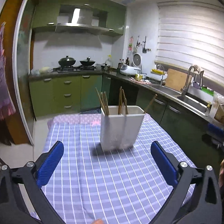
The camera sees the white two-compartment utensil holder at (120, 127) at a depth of 13.3 in.
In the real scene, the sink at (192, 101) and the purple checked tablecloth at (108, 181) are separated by 45.8 in, point to point.
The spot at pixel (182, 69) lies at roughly 45.7 in from the camera.
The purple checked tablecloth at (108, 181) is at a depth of 10.6 in.
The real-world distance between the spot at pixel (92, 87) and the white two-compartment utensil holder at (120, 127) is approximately 63.9 in.
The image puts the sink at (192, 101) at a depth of 36.5 in.
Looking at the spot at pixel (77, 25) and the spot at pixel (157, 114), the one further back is the spot at pixel (77, 25).
